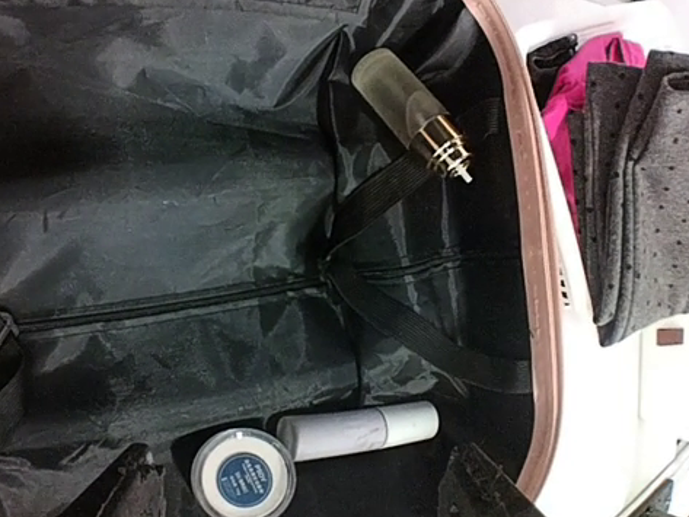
<question>Can you measure the blue label at (243, 475) to the white tube at (357, 431)? Answer in a sentence.</question>
<answer>Between the blue label at (243, 475) and the white tube at (357, 431), the distance is 8.4cm.</answer>
<question>Is it the blue label at (243, 475) or the point at (19, 274) that's farther from the camera? Answer in a sentence.</question>
<answer>Comparing the blue label at (243, 475) with the point at (19, 274), the object at greater depth is the blue label at (243, 475).</answer>
<question>i need the depth for the white tube at (357, 431)
Answer in a sentence.</question>
<answer>The camera is separated from the white tube at (357, 431) by 32.7cm.</answer>
<question>Find the depth of the point at (622, 179). Answer in a sentence.</question>
<answer>From where the picture was taken, the point at (622, 179) is about 29.4cm away.</answer>
